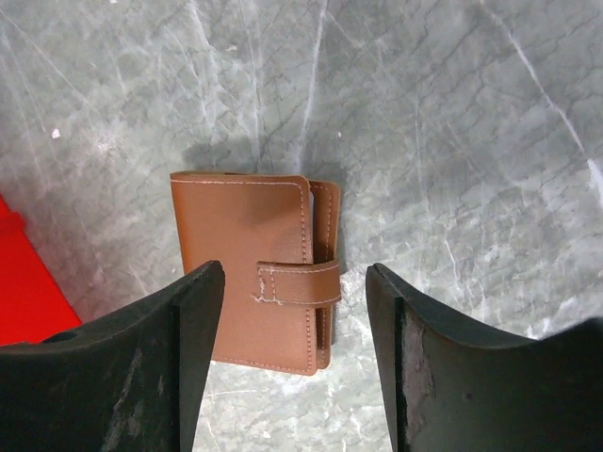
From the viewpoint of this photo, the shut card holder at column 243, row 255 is 18 cm away.
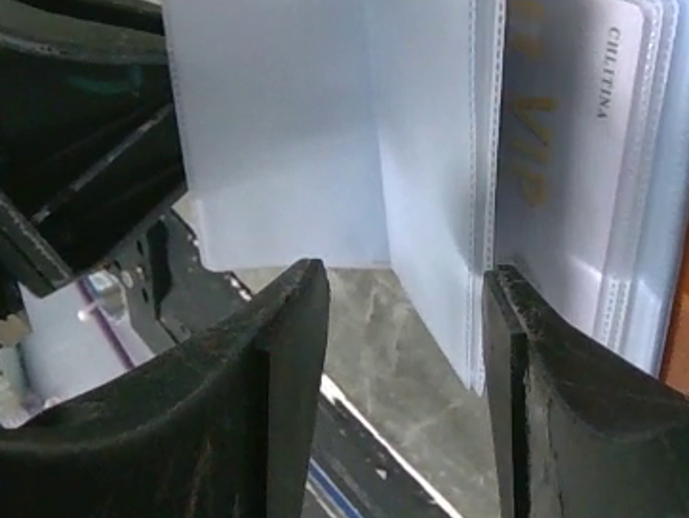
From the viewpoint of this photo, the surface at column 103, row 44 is 17 cm away.
